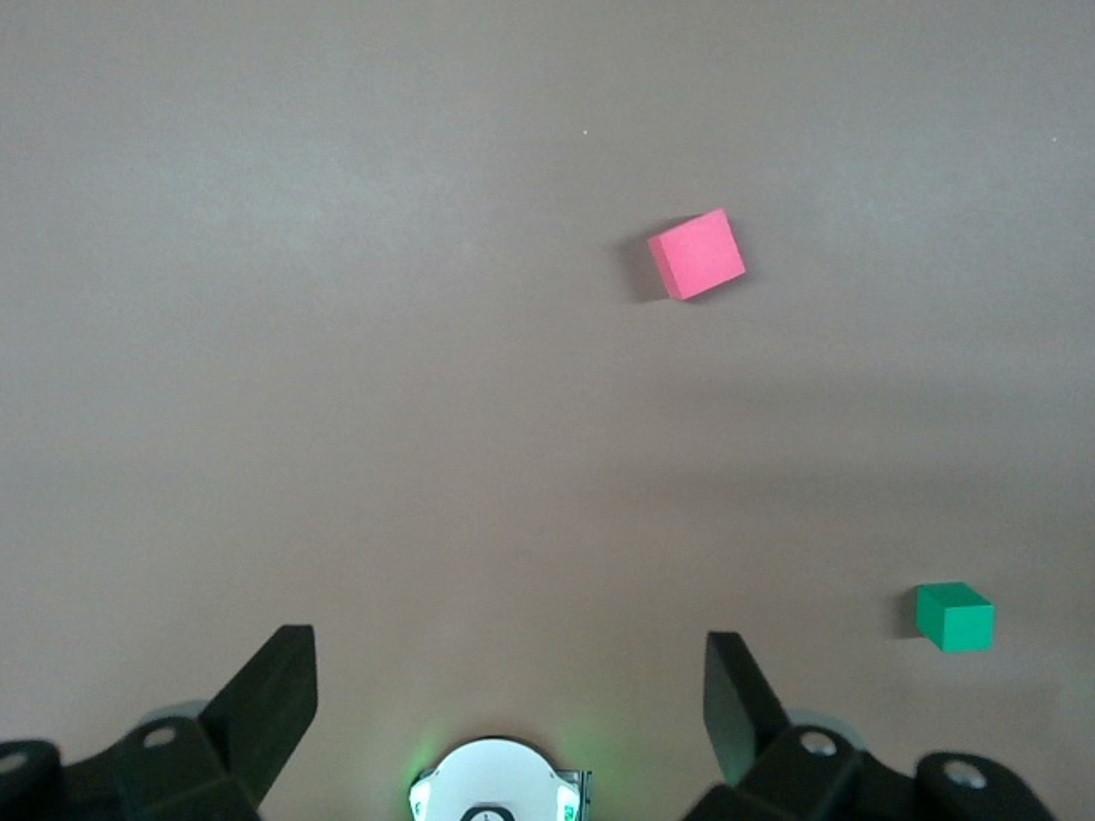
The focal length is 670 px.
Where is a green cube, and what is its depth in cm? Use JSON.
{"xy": [955, 614], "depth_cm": 64.8}
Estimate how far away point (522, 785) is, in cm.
69.6
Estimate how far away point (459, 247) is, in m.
0.623
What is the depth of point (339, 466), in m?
0.665
